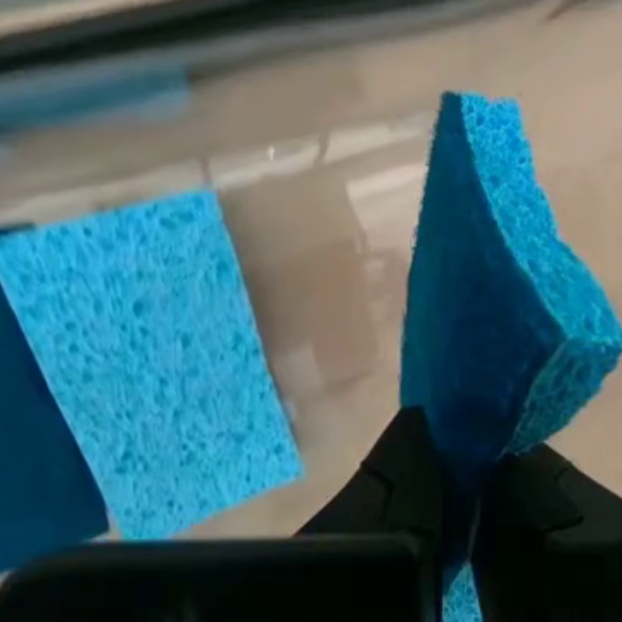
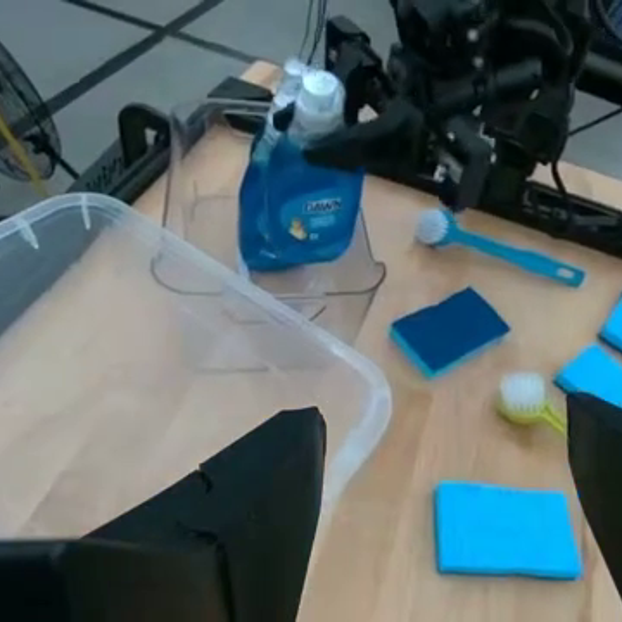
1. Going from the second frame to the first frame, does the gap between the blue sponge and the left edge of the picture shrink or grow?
Shrink
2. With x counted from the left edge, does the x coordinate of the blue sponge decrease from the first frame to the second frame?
No
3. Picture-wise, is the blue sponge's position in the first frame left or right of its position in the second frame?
Left
